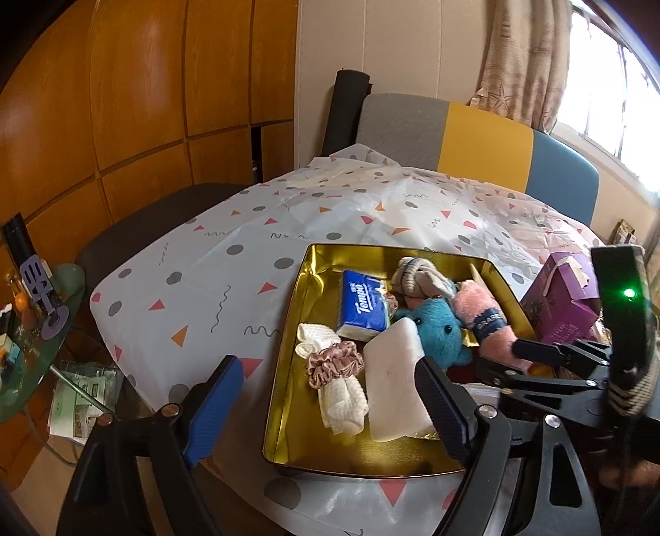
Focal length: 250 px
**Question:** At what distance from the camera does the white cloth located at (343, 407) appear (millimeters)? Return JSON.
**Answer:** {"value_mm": 194}

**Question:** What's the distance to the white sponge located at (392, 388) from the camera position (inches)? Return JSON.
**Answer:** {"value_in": 7}

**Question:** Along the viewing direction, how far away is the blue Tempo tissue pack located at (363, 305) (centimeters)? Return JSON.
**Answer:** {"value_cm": 25}

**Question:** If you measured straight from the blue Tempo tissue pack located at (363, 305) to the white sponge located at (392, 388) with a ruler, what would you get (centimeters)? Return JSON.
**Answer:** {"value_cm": 9}

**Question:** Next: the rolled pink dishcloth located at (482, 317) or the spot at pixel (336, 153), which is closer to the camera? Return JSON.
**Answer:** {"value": "rolled pink dishcloth located at (482, 317)"}

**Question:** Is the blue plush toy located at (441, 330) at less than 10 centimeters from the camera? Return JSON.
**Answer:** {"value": false}

